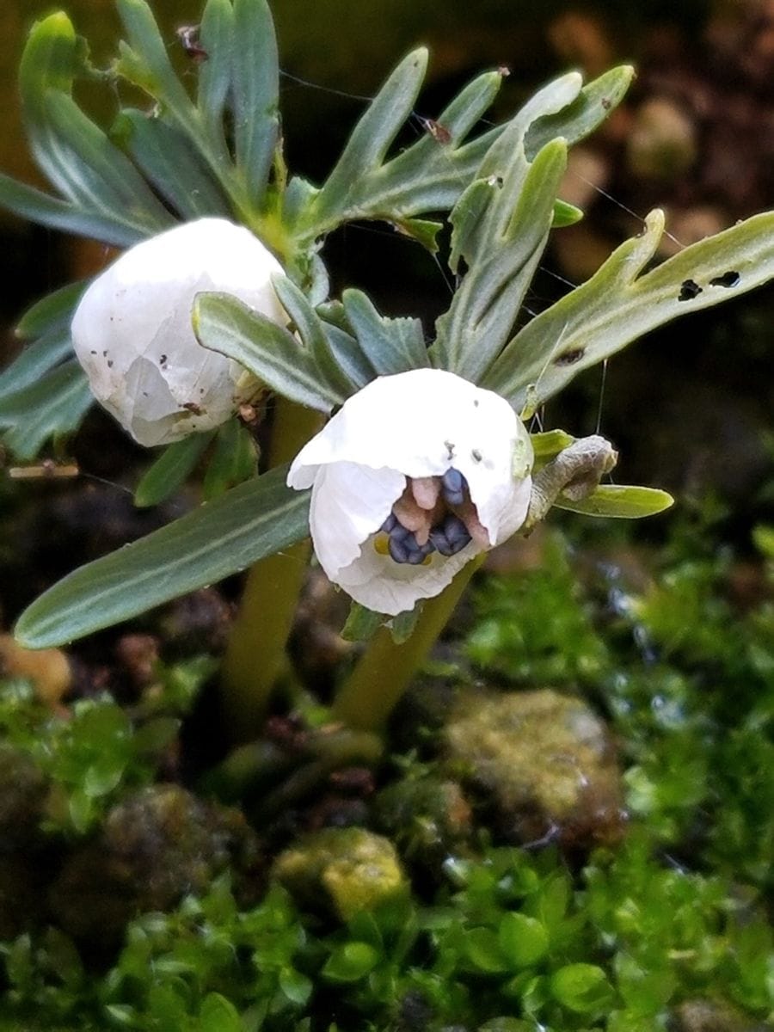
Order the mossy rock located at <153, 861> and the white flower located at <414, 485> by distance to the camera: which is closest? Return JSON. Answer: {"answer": "white flower"}
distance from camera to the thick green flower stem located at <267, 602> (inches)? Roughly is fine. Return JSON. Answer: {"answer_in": 4}
